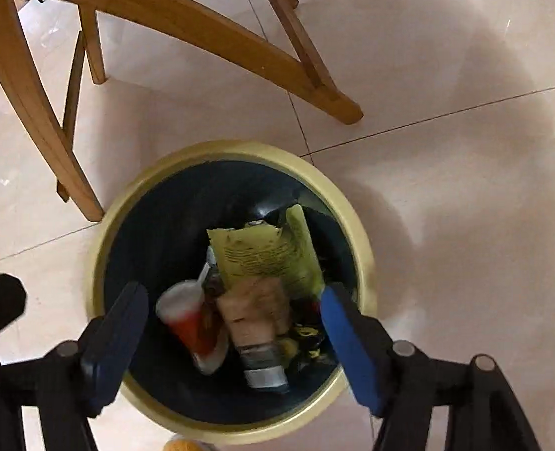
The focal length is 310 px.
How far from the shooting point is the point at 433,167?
17.17 inches

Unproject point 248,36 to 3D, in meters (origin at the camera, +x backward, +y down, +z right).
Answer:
(-0.255, -0.183, -0.023)

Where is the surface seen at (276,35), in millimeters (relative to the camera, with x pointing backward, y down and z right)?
(-546, -389, 9)

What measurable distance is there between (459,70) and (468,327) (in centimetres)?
44.5

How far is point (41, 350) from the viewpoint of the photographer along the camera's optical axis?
0.51 meters

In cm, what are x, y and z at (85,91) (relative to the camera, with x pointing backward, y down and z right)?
(-61.8, -34.4, -48.6)

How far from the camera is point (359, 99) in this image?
1.566 ft

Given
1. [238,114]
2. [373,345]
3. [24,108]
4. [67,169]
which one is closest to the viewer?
[373,345]

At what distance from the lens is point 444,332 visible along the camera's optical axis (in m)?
0.39

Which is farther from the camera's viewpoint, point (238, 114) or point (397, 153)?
point (238, 114)

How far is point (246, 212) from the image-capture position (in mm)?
371

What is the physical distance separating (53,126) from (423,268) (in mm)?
508

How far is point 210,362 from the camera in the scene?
0.28 meters

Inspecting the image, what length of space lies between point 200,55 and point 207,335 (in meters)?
0.55

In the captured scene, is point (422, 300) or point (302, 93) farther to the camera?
point (422, 300)

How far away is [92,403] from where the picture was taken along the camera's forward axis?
0.198 ft

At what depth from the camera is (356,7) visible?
51.6 cm

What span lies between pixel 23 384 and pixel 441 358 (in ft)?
1.60

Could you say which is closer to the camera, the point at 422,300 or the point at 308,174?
the point at 308,174

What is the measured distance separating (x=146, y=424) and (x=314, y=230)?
0.48 m

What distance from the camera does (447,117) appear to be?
17.38 inches

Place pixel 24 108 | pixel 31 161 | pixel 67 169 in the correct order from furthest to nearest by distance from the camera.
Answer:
1. pixel 31 161
2. pixel 67 169
3. pixel 24 108

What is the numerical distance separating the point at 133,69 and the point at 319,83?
501mm
